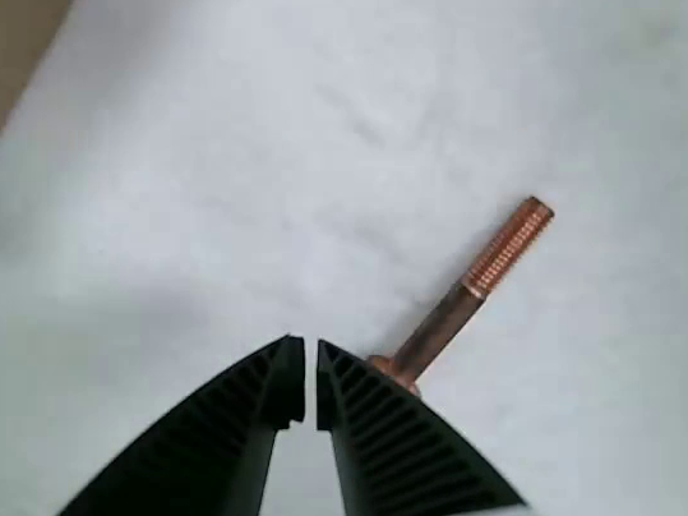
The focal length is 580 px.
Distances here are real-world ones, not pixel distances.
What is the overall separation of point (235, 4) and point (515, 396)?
0.146 meters

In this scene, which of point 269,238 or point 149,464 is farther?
point 269,238

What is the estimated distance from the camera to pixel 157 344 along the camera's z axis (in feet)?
0.596

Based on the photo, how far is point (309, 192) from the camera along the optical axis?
0.538ft

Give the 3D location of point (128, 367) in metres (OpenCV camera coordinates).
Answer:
(-0.070, 0.035, 0.185)

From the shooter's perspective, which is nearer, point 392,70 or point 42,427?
point 392,70

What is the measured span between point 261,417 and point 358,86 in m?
0.090

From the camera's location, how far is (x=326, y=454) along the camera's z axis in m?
0.200

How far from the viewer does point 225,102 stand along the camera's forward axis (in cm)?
15.4

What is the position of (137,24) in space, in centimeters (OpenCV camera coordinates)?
(-5.2, -5.9, 14.6)

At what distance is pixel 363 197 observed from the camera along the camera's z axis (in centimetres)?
16.5

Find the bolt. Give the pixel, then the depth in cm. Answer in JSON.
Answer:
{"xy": [467, 294], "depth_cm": 17.1}

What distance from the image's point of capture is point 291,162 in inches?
6.32

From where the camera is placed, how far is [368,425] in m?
0.104

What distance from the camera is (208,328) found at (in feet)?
0.590

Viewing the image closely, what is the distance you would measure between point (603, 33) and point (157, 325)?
150 millimetres

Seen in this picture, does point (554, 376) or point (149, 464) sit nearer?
point (149, 464)

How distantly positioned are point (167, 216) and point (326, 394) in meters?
0.076
